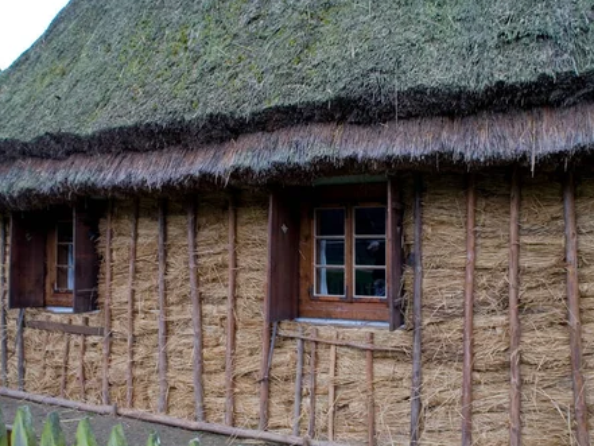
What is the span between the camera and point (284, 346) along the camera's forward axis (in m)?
5.31

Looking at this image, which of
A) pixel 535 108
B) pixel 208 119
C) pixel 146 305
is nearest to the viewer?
pixel 535 108

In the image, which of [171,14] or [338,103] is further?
[171,14]

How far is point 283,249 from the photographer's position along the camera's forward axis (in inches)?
208

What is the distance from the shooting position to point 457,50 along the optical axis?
442 centimetres

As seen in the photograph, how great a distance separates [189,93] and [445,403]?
3445 millimetres

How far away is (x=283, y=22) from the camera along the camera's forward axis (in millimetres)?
5695

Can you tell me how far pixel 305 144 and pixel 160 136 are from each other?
155 cm

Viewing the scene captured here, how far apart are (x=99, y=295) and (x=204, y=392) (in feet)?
5.73

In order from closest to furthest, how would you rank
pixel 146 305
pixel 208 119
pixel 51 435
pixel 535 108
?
pixel 51 435 → pixel 535 108 → pixel 208 119 → pixel 146 305

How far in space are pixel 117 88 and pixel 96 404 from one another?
11.1 ft

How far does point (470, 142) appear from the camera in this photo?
4.14 metres

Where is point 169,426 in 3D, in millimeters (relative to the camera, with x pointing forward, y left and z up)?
(5918, 1264, -2010)

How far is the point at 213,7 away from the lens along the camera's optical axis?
6.54m

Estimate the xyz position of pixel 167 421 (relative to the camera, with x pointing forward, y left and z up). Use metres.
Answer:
(5.88, 1.27, -1.94)

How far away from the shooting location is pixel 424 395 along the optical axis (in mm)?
4667

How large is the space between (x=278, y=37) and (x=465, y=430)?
12.1 feet

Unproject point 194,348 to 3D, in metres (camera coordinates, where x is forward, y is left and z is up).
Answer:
(5.76, 0.98, -1.20)

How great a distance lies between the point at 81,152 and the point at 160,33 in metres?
1.64

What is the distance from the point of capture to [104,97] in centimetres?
634

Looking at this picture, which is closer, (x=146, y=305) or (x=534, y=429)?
(x=534, y=429)

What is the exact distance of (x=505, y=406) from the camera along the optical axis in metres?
4.41

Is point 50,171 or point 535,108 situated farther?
point 50,171
